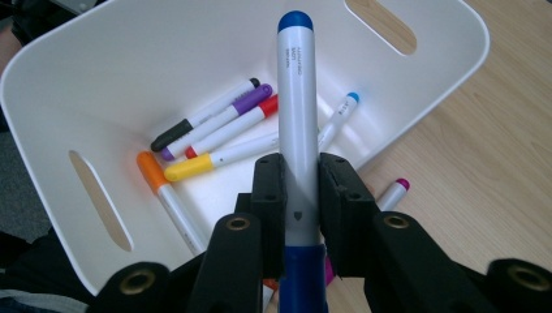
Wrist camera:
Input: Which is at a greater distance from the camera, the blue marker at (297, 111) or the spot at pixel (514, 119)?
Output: the spot at pixel (514, 119)
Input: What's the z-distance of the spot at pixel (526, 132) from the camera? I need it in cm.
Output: 29.9cm
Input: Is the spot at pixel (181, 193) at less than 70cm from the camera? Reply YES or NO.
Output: YES
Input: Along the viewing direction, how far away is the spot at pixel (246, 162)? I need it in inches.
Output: 11.4in
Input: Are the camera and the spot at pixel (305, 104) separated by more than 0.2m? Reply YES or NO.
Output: NO
